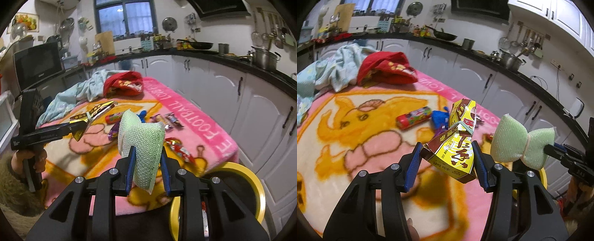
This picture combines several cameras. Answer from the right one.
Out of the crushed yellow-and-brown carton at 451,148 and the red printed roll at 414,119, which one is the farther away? the red printed roll
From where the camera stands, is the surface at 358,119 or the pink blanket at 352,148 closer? the pink blanket at 352,148
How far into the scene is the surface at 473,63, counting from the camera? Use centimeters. 85.6 cm
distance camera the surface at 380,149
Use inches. 7.3 in
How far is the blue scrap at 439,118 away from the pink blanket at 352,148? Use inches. 7.8 in
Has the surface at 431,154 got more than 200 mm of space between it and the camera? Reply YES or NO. NO
